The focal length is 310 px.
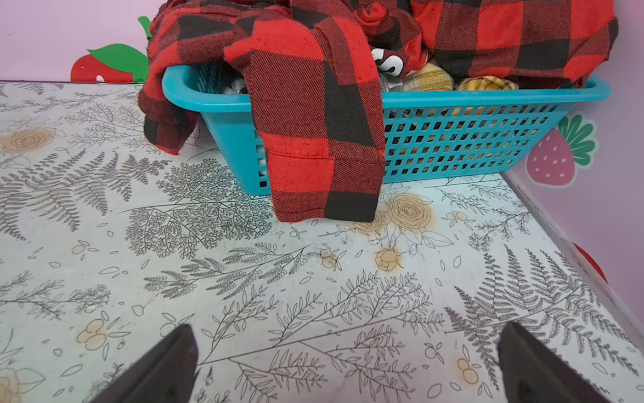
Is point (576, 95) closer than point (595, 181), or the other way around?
point (576, 95)

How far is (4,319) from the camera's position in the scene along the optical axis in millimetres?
203

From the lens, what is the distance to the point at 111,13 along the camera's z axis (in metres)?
0.385

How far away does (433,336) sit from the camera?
20.1 centimetres

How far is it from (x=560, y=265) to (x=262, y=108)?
255 mm

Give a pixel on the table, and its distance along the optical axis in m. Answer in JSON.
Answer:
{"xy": [56, 261], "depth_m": 0.230}

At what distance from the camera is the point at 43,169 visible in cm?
29.0

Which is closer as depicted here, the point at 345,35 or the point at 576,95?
the point at 345,35

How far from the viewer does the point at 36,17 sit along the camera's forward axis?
1.253 feet

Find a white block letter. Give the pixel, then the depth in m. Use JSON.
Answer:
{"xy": [388, 60], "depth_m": 0.265}

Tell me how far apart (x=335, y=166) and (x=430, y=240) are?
0.119 m

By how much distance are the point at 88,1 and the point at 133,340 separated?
38.9 cm

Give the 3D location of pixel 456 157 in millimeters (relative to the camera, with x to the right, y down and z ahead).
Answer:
(127, -39, 277)

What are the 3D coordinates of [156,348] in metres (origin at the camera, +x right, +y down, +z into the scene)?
(-0.042, 0.035, 0.089)

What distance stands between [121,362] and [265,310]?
7.8 centimetres

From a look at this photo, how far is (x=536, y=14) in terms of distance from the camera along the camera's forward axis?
24.9cm

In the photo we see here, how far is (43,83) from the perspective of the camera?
392 mm

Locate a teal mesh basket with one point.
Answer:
(484, 130)

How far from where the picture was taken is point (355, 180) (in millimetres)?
188

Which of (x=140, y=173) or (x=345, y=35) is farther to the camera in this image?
(x=140, y=173)
